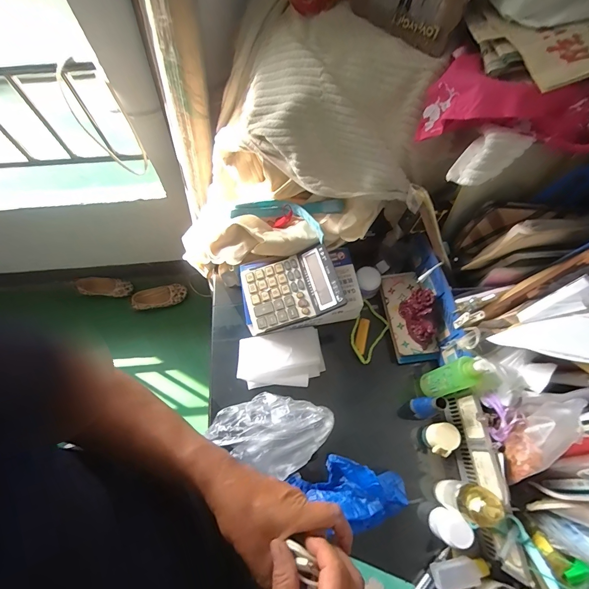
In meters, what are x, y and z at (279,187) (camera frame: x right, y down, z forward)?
(-0.030, -0.206, 0.634)

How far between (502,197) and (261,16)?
0.510 meters

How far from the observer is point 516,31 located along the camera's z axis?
43.1cm

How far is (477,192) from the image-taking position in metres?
0.532

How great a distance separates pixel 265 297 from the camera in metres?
0.618

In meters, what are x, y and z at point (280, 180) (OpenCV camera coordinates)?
(-0.026, -0.215, 0.623)

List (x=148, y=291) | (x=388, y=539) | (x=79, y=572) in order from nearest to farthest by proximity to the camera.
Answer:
1. (x=79, y=572)
2. (x=388, y=539)
3. (x=148, y=291)

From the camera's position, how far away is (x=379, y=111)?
1.684 feet

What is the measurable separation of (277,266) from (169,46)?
44.3 centimetres

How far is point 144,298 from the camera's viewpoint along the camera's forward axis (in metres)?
1.634

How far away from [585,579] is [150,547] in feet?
1.726

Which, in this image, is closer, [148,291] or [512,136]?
[512,136]

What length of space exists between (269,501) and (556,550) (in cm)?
36.5

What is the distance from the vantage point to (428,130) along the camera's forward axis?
0.491 metres

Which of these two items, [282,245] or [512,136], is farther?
[282,245]

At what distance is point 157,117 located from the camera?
882 millimetres

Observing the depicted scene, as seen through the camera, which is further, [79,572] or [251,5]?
[251,5]

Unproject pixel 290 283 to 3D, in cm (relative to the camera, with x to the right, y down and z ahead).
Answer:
(-0.8, -2.1, 61.9)

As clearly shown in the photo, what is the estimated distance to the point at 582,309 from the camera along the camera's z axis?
453 millimetres

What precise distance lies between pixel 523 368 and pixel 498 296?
13.2cm

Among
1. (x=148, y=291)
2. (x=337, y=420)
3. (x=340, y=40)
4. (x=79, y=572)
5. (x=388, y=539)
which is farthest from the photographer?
(x=148, y=291)

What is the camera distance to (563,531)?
39.9 centimetres

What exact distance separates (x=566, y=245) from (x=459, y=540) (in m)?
0.458
